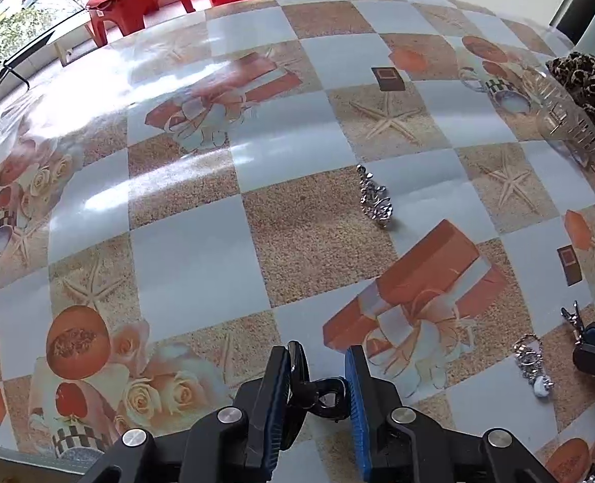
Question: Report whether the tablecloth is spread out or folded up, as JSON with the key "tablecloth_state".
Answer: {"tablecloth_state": "spread out"}

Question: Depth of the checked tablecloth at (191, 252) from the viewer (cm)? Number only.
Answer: 15.5

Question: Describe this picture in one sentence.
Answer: A gripper with black and blue fingers is over a table with a shiny checked covering printed with starfish, roses and gift boxes, on which a few small silvery trinkets are scattered.

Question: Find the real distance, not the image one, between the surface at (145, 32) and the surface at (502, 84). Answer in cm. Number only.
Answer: 32.5

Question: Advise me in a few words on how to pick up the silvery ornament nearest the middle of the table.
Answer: Pinch it gently across its narrow width.

